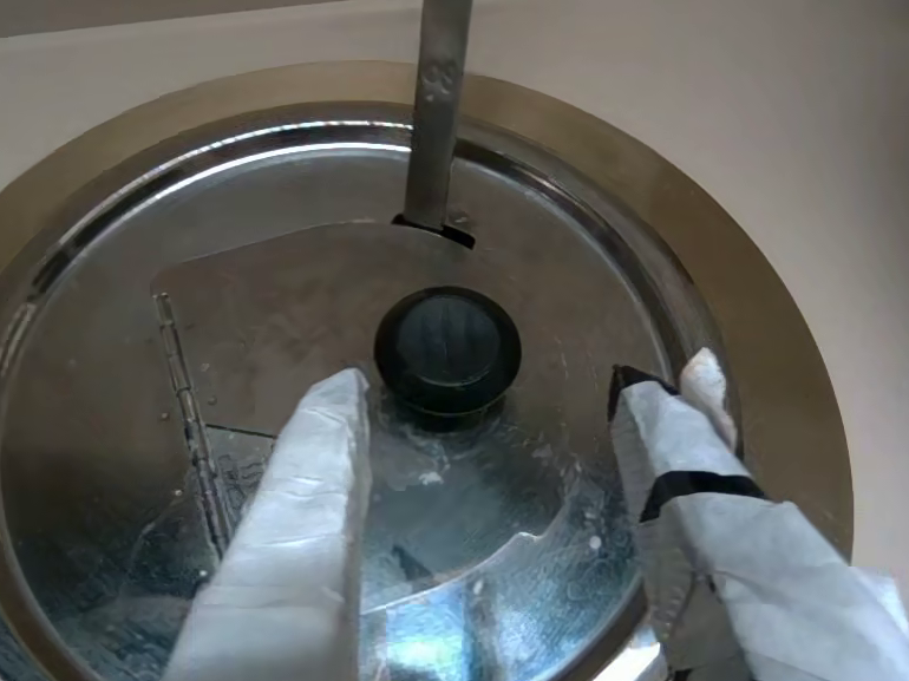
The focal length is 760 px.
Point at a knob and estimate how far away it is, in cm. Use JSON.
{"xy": [446, 349], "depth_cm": 22.6}
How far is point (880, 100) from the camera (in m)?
0.31
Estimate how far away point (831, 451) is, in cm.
23.0
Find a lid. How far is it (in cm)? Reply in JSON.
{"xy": [82, 472], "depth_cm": 22.7}
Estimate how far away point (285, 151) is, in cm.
28.8
